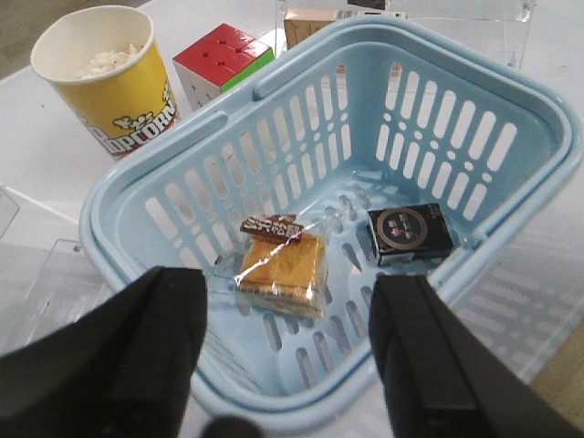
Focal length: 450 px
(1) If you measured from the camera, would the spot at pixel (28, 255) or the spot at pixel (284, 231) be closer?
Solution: the spot at pixel (284, 231)
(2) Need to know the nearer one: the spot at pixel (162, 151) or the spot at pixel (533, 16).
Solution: the spot at pixel (162, 151)
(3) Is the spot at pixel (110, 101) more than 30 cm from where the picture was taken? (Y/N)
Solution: Y
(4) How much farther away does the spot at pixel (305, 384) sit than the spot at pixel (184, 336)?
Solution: 30.4 cm
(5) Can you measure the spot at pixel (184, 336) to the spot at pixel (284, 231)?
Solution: 32.8 cm
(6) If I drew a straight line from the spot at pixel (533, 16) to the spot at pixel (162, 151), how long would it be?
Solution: 60.2 cm
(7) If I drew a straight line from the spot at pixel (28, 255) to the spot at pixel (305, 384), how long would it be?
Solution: 34.9 cm
